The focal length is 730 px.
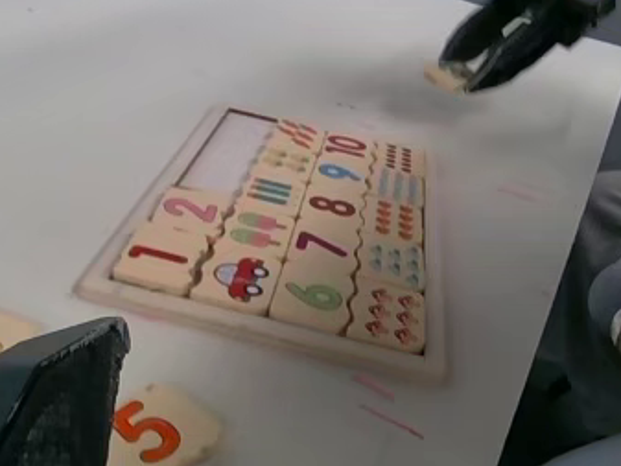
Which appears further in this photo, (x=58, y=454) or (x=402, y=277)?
(x=402, y=277)

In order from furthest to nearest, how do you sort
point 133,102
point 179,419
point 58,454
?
point 133,102
point 179,419
point 58,454

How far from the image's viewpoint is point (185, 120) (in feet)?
1.252

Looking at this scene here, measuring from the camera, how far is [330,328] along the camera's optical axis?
9.78 inches

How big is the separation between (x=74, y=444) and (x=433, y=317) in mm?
206

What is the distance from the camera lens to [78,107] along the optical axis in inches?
14.38

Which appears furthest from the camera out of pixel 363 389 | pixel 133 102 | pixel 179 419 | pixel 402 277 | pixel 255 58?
pixel 255 58

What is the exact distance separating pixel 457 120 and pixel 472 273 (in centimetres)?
18.9

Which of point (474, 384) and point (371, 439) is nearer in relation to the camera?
point (371, 439)

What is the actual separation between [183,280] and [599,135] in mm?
365

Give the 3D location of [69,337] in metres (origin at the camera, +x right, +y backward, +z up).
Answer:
(-0.028, -0.085, -0.012)

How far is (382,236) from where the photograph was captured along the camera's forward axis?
0.312 meters

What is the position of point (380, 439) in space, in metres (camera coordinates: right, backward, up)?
(0.020, -0.214, -0.061)

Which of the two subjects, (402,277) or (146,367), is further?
(402,277)

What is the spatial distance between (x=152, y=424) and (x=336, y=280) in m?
0.103

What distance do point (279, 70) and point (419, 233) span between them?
20.4 cm

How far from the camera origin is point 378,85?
50.4 centimetres

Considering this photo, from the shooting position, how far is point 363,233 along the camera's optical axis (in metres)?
0.312

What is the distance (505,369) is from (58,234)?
0.555 feet

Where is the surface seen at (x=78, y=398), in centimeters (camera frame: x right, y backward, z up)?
(-2.7, -8.2, -1.9)

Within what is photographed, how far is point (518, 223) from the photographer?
1.195 feet

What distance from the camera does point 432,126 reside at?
1.498ft

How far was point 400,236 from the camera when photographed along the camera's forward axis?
0.316 m
